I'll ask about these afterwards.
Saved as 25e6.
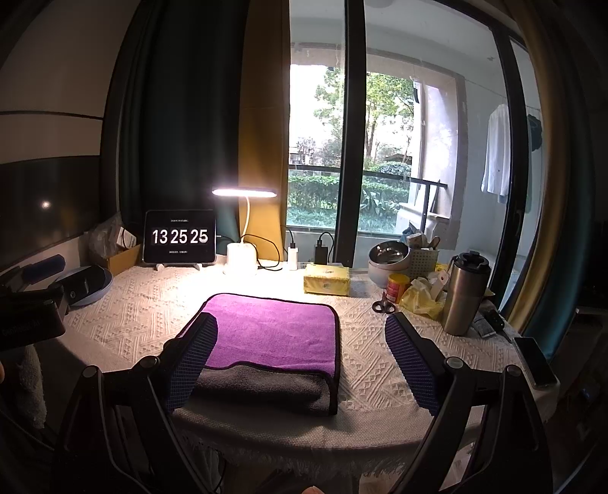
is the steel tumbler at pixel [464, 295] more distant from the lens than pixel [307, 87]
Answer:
No.
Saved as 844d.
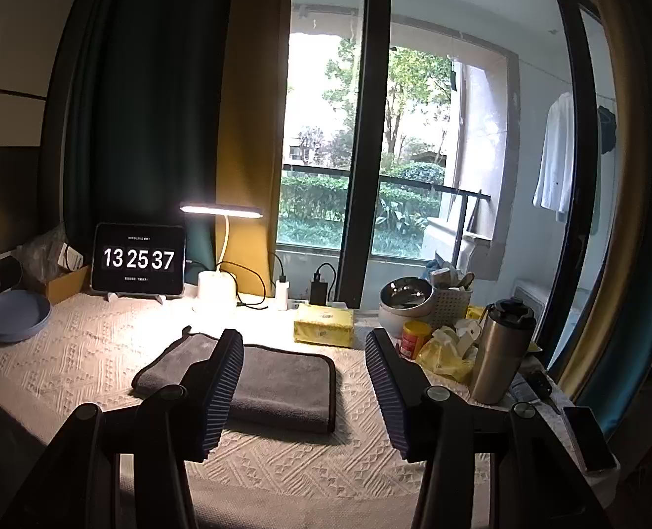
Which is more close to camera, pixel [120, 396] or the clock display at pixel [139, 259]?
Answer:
Comparing pixel [120, 396] with the clock display at pixel [139, 259], the nearer to the camera is pixel [120, 396].
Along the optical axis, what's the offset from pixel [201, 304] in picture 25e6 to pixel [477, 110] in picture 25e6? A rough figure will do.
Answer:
How much farther pixel [477, 110] in picture 25e6 is than pixel [201, 304] in picture 25e6 from the camera: 112 centimetres.
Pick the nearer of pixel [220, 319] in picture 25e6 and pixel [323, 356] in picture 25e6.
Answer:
Of pixel [220, 319] in picture 25e6 and pixel [323, 356] in picture 25e6, nearest the camera position is pixel [323, 356] in picture 25e6.
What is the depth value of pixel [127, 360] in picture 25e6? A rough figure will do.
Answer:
The range from the camera to pixel [127, 360] in picture 25e6 is 29 centimetres.
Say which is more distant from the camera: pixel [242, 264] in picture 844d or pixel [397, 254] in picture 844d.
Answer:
Of pixel [242, 264] in picture 844d and pixel [397, 254] in picture 844d, the camera is farther from pixel [397, 254] in picture 844d.
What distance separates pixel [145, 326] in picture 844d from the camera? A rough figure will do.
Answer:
The depth of pixel [145, 326] in picture 844d is 55 centimetres.
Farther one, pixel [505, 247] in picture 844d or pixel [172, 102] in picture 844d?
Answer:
Of pixel [505, 247] in picture 844d and pixel [172, 102] in picture 844d, the more distant from the viewpoint is pixel [505, 247] in picture 844d.
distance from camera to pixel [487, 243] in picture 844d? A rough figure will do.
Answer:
The camera depth at pixel [487, 243] in picture 844d is 222 centimetres.
